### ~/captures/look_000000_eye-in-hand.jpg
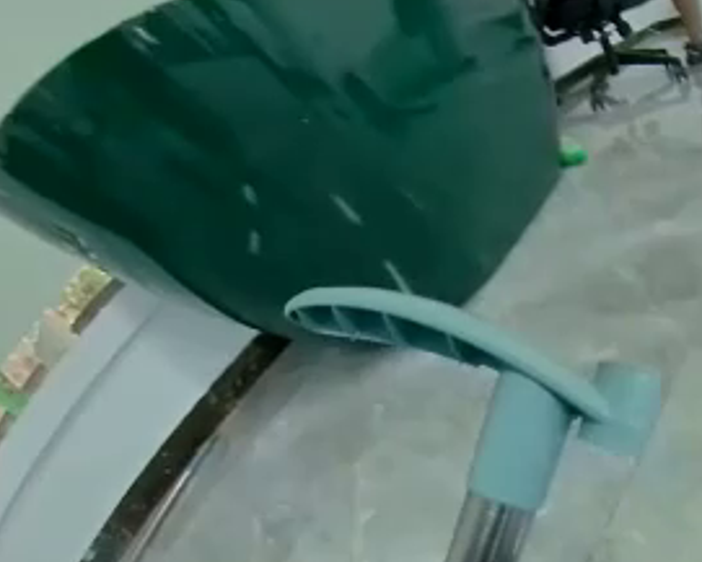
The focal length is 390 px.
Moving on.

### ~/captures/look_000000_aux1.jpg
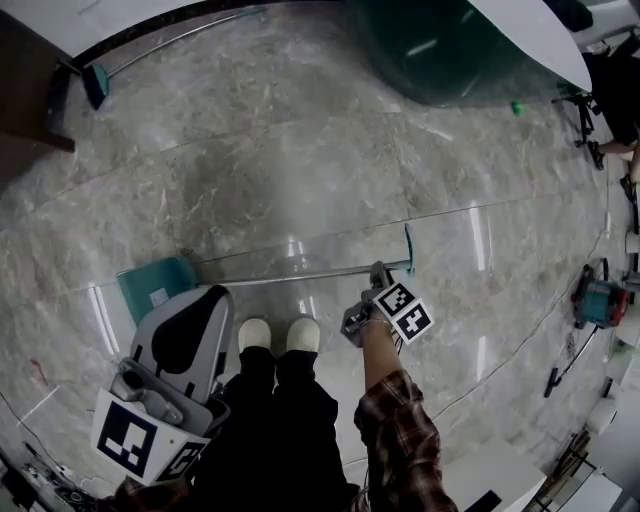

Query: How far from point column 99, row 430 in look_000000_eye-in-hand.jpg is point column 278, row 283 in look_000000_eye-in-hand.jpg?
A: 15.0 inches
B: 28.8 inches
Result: B: 28.8 inches
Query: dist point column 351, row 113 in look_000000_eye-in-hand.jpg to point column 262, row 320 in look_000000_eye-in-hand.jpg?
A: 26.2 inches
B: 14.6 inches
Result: B: 14.6 inches
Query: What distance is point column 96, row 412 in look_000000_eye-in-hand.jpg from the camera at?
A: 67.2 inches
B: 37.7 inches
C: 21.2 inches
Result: B: 37.7 inches
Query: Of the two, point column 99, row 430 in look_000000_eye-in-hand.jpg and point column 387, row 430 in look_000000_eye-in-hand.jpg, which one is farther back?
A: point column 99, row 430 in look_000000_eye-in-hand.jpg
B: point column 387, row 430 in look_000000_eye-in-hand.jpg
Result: A: point column 99, row 430 in look_000000_eye-in-hand.jpg
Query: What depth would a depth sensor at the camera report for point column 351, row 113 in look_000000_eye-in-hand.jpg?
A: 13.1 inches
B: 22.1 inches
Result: B: 22.1 inches
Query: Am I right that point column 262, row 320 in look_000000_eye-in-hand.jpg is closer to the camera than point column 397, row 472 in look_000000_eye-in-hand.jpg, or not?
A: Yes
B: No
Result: B: No
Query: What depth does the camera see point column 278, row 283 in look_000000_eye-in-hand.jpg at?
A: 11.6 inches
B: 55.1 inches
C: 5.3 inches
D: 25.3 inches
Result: D: 25.3 inches
